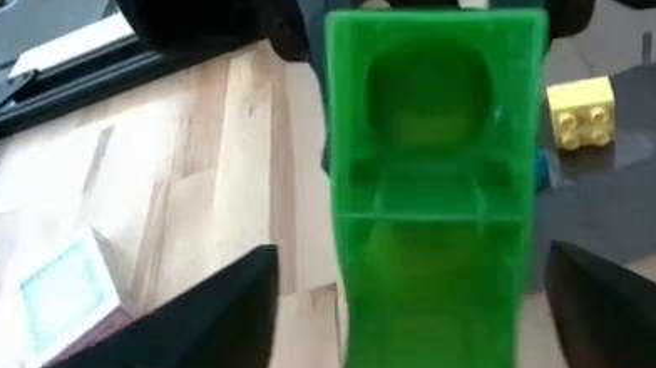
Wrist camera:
| tool tip to the yellow brick located at [581, 101] along axis | 182mm |
| jaw alignment to the small green two-stud plastic brick located at [435, 71] | Right by 1mm / up by 40mm |
| the yellow brick located at [581, 101] sideways correction | Right by 101mm |
